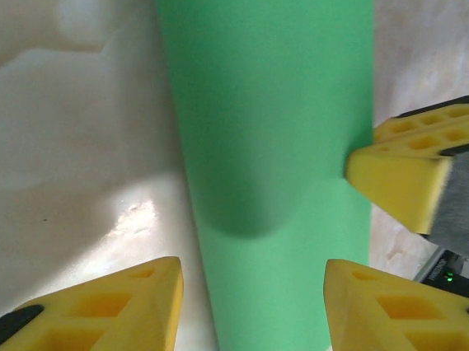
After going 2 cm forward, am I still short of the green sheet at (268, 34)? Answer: Yes.
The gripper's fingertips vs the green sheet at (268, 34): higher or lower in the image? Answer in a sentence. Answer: The gripper's fingertips are lower in the image.
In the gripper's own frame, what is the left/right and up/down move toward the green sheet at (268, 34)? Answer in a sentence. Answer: Aligning the claw with the green sheet at (268, 34) in the gripper frame takes 0.4 cm right and 6.2 cm up.
